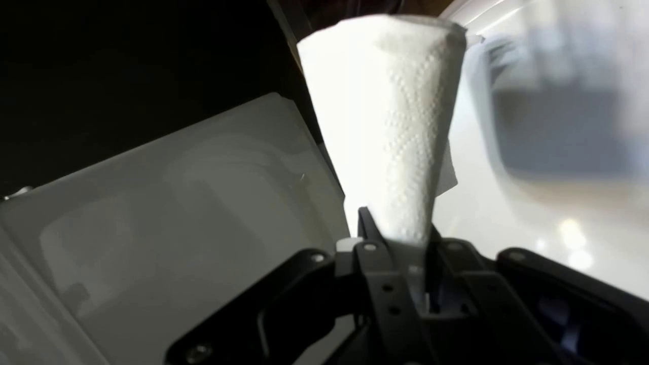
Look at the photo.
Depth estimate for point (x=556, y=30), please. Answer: ~11.1 in
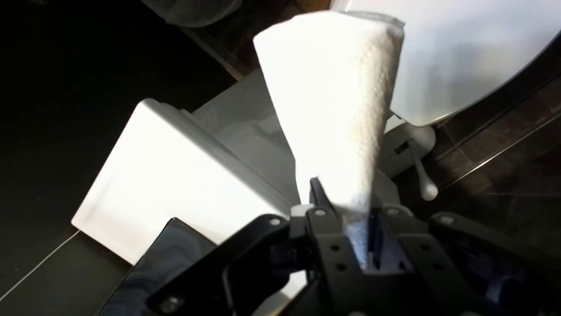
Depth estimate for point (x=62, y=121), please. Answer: ~19.8 in
